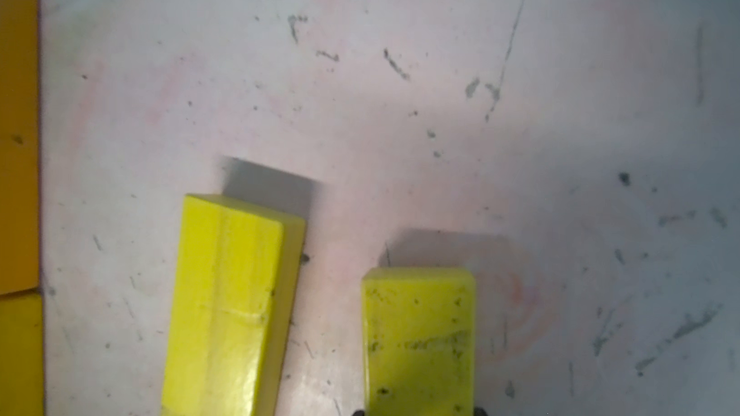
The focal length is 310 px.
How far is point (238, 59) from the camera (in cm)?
9.3
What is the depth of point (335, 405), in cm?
10.4
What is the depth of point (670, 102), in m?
0.08
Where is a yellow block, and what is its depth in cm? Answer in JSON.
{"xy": [417, 303], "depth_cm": 7.6}
